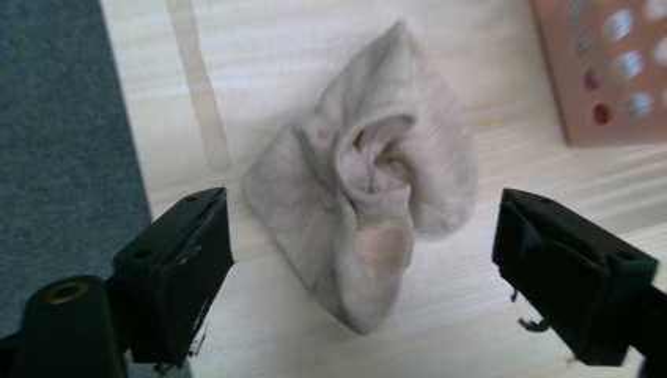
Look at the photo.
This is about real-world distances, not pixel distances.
<question>What distance separates the spot at (x=468, y=88) from the spot at (x=11, y=218)? Round it.</question>
<answer>37 inches</answer>
<question>For the spot at (x=468, y=88) and the spot at (x=400, y=188), whose distance to the camera is larger?</question>
<answer>The spot at (x=468, y=88)</answer>
<question>Quick one: depth of the spot at (x=606, y=79)? Round it.</question>
<answer>5 inches</answer>
<question>From this vantage point, how far off is the spot at (x=11, y=218)? Round it.</question>
<answer>29 inches</answer>
<question>the spot at (x=18, y=233) vs the spot at (x=178, y=233), which is further away</question>
<answer>The spot at (x=18, y=233)</answer>
